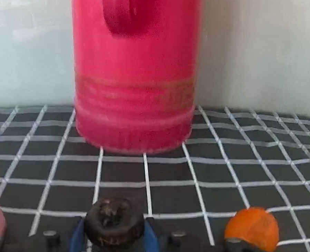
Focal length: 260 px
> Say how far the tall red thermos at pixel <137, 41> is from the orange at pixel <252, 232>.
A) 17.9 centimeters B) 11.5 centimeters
A
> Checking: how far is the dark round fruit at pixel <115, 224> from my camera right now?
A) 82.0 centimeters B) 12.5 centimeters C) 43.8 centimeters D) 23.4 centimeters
B
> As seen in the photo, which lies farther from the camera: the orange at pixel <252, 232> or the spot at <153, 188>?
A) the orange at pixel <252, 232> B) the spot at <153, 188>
B
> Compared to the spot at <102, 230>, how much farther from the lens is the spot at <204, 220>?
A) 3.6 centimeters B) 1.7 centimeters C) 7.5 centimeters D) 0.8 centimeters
C
